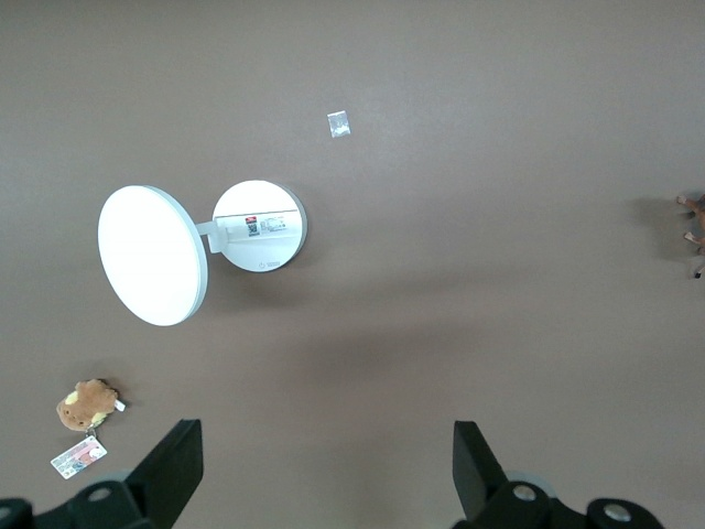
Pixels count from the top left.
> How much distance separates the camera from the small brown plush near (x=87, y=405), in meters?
Approximately 0.607 meters.
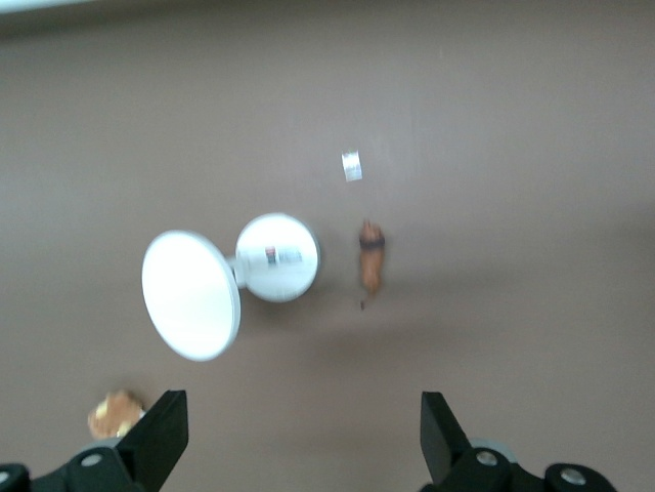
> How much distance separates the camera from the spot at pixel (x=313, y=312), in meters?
Approximately 0.592 meters.
